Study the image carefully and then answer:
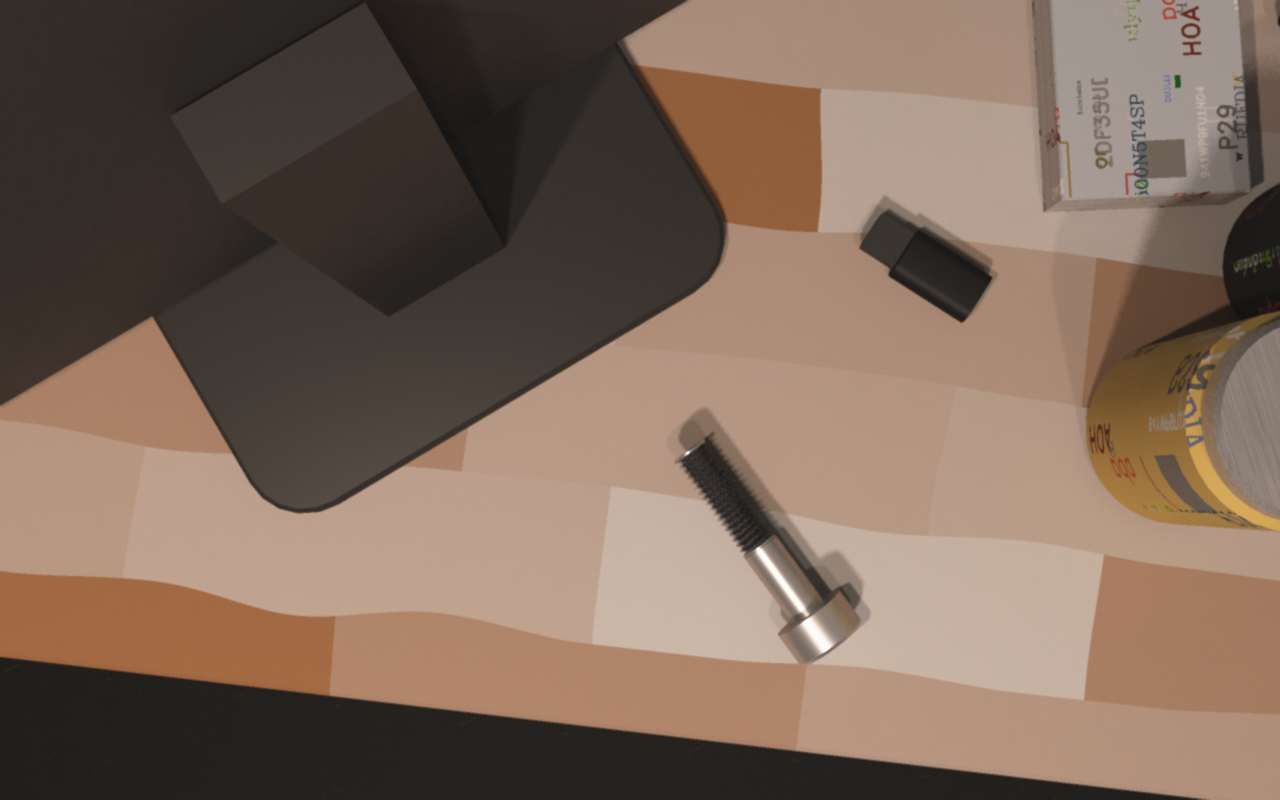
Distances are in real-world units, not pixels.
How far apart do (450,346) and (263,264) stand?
83mm

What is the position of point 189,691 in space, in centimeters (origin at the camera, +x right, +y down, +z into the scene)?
(-38.3, 24.8, 141.3)

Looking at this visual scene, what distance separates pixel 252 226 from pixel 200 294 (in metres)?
0.142

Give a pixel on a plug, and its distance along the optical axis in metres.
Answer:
(926, 267), 0.670 metres

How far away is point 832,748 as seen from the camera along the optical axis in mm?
674

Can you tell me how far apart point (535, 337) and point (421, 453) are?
0.066 m

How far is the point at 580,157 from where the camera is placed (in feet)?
2.220

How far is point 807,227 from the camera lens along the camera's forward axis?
685 mm

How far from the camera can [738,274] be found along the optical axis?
68.4 cm

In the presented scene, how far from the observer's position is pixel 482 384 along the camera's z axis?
26.45 inches

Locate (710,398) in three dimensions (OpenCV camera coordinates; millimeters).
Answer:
(29, -1, 682)

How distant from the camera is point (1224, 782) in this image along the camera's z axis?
674mm

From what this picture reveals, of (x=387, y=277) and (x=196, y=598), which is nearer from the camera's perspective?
(x=387, y=277)

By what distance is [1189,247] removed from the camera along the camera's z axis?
68.5cm

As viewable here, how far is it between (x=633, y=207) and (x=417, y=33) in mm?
230

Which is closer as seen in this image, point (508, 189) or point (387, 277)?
point (387, 277)

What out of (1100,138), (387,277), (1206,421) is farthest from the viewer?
(1100,138)

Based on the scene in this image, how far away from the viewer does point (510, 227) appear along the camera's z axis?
675 mm
